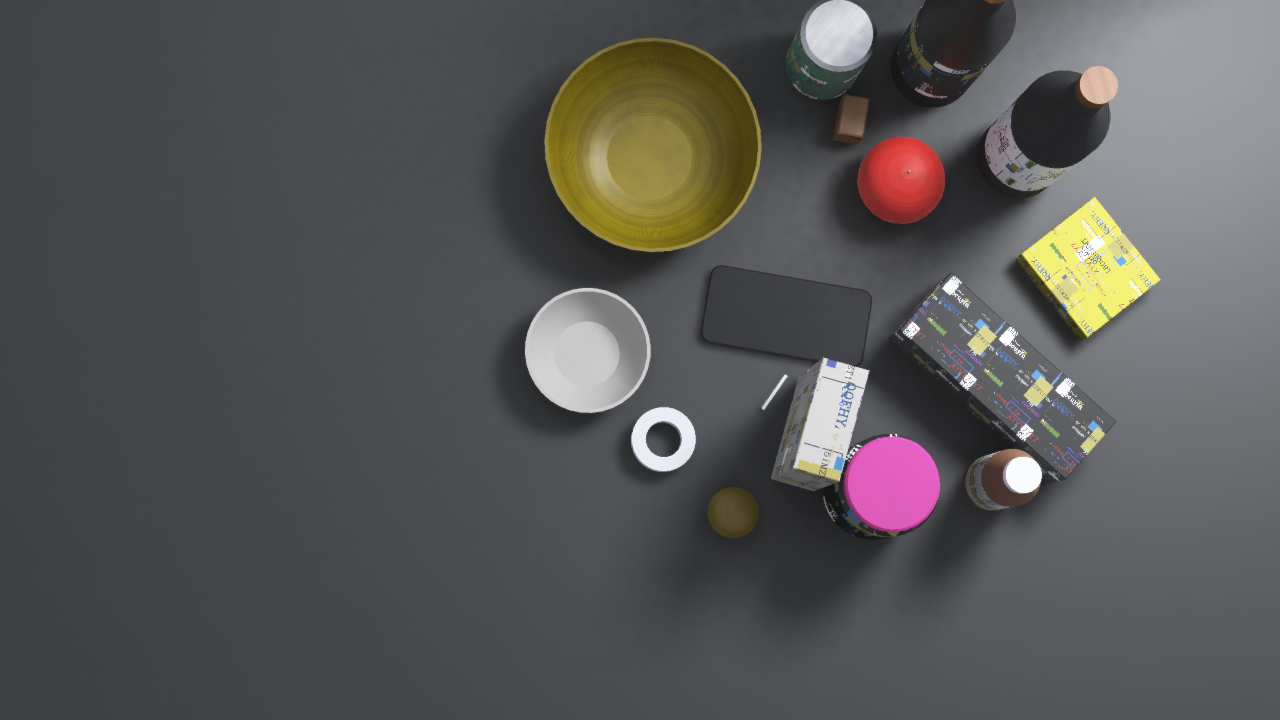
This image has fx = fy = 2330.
As the crow flies, the block at <851, 119> to the phone at <785, 316> is 0.18 m.
distance from the bottle at <1046, 131> to the jar at <884, 488> is roughly 0.32 m
The distance from the camera to the phone at <785, 316> is 2.08 m.
From the viewpoint of this photo, the block at <851, 119> is 2.08 m away.
The camera is separated from the bottle at <1046, 131> by 1.91 m.
